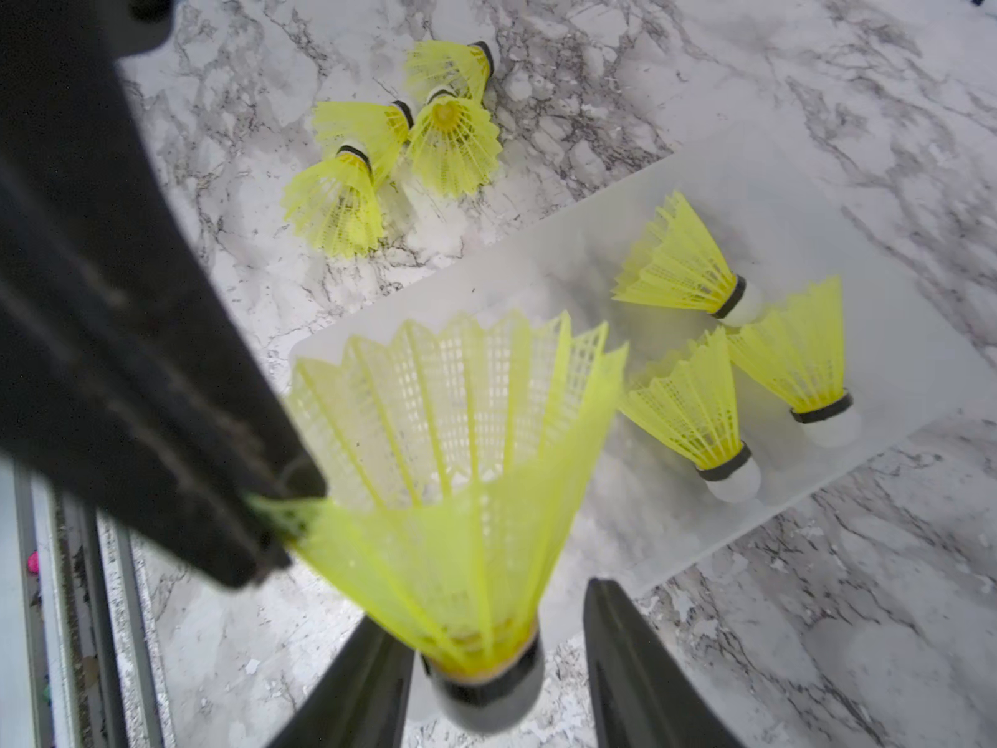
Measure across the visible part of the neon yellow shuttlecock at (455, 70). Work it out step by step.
Actual size ≈ 6.5 cm
Edges: (406, 70), (493, 71)
Size in the image = √((493 - 406)² + (71 - 70)²) = 87 px
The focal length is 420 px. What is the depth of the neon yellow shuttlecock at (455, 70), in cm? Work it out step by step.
Distance = focal length × actual size / size in the image = 420 × 6.5 / 87 = 31.4 cm
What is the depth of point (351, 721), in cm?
6.2
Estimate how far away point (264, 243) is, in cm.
30.7
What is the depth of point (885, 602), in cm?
20.5
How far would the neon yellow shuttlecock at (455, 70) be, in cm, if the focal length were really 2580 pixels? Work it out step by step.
Distance = focal length × actual size / size in the image = 2580 × 6.5 / 87 = 192.8 cm
